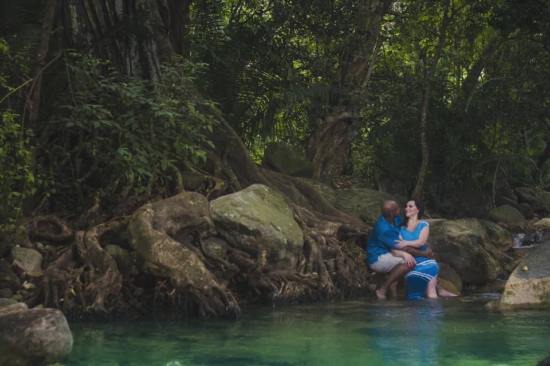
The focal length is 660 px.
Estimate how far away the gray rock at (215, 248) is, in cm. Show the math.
Endpoints: (204, 246), (228, 246)
Physical size: about 30.3 cm
Size in the image = 228 - 204 = 24 px
Distance = focal length * physical size / size in the image = 660 * 30.3 / 24 = 833.2 cm
